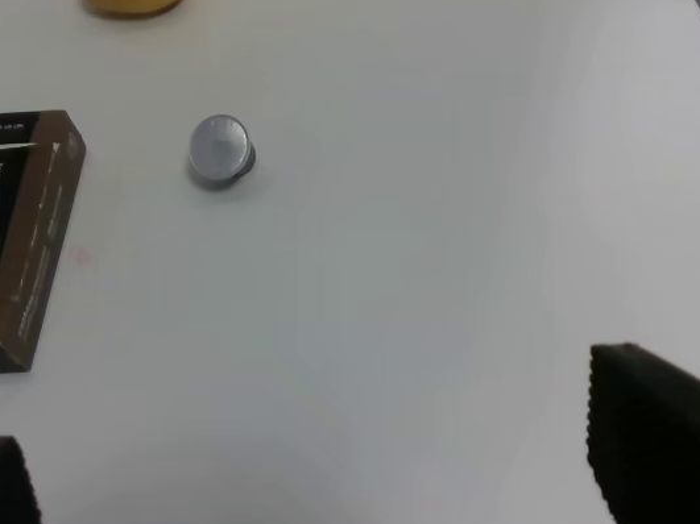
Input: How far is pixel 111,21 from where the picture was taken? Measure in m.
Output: Approximately 0.536 m
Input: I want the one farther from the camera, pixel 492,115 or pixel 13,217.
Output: Pixel 492,115
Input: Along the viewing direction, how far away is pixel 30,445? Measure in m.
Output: Approximately 0.357 m
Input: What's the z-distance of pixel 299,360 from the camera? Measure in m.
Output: Approximately 0.373 m
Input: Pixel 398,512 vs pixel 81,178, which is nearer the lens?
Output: Pixel 398,512
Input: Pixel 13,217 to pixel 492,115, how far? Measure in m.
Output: Approximately 0.263 m
